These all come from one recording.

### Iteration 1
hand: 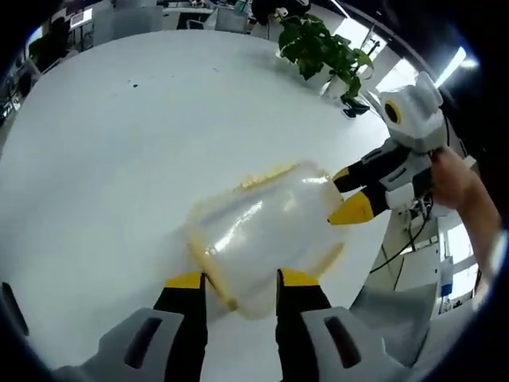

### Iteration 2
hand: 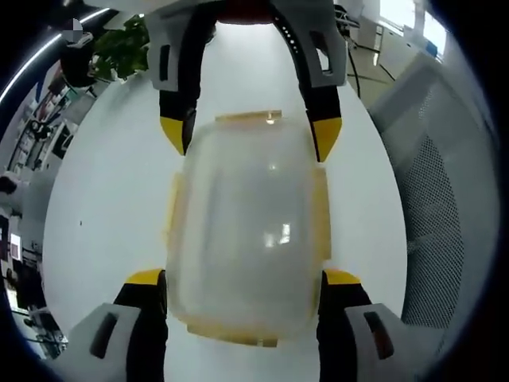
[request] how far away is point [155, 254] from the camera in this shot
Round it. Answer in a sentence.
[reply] The camera depth at point [155, 254] is 19 centimetres.
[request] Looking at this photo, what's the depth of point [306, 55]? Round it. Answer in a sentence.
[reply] Point [306, 55] appears at a camera distance of 7 centimetres.
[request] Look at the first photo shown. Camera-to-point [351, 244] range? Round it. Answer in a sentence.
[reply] Seen from the camera, point [351, 244] lies at a depth of 27 centimetres.
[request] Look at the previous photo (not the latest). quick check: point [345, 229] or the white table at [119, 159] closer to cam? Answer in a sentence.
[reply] When point [345, 229] and the white table at [119, 159] are compared by distance to the camera, the closer is the white table at [119, 159].
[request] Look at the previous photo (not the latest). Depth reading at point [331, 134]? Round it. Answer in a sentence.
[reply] From the look of it, point [331, 134] is 41 centimetres from the camera.
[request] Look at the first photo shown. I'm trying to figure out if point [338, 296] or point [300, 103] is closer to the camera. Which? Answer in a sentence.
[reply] Of point [338, 296] and point [300, 103], the lower depth value goes to point [338, 296].
